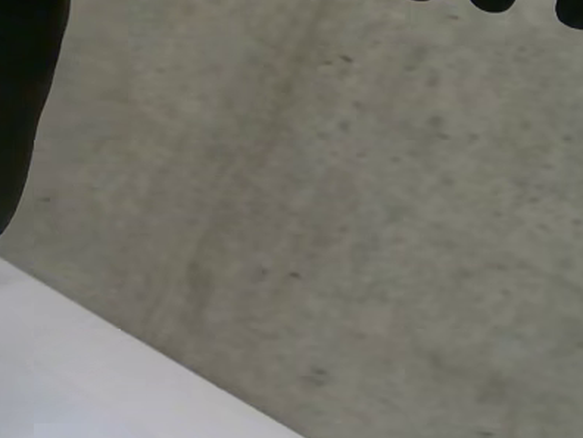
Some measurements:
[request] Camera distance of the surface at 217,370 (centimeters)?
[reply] 72.4
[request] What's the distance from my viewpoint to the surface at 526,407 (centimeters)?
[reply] 64.1
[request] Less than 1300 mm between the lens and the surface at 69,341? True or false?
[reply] true
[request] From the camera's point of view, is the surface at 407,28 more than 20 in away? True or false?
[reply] true
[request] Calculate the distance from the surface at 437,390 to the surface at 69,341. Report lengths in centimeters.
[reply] 41.8
